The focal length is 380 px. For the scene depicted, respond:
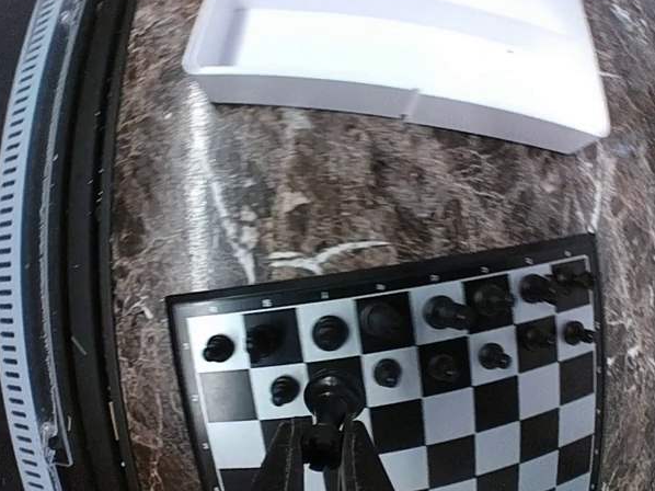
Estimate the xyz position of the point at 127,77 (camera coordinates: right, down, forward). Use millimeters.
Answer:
(-150, -127, 236)

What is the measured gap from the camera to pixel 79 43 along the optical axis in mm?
237

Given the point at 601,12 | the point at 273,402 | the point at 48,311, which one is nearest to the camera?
the point at 273,402

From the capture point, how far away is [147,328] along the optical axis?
0.219m

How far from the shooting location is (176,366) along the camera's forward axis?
0.201 m

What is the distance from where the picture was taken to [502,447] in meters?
0.196

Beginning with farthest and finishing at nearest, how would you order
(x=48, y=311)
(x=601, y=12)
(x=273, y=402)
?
1. (x=601, y=12)
2. (x=48, y=311)
3. (x=273, y=402)

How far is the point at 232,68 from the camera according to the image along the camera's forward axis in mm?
192

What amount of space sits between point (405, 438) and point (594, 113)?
242mm

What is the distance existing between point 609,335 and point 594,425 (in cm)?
6.7

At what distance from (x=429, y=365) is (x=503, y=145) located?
0.153m

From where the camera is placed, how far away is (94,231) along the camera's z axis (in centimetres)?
22.7

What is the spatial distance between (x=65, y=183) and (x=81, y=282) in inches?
2.96

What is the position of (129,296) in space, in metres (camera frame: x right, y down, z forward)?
(-0.129, 0.033, 0.220)

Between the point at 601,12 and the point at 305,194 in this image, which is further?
the point at 601,12

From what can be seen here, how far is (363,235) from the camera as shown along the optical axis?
0.225 m

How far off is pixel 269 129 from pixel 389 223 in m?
0.096

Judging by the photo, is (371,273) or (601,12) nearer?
(371,273)

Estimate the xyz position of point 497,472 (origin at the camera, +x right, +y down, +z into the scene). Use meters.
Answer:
(0.110, 0.146, 0.194)

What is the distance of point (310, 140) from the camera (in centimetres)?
23.1

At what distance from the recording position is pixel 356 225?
226 mm

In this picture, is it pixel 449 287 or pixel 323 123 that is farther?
pixel 323 123

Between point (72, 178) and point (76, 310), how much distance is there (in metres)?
0.096
